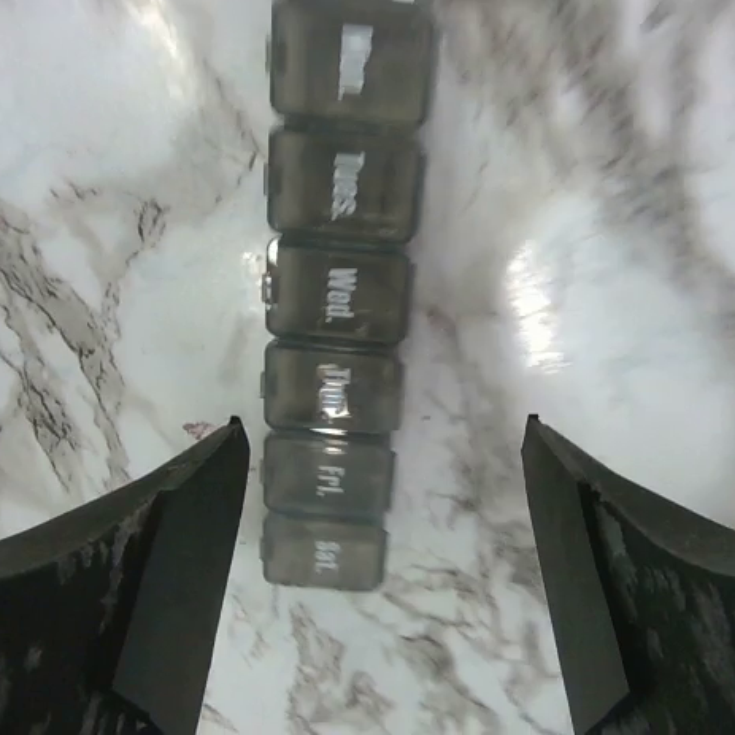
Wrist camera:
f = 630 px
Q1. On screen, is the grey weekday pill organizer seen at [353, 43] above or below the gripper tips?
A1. above

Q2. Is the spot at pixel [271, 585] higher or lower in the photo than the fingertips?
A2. lower

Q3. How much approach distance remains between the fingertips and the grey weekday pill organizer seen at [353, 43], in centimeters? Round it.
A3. ~8 cm

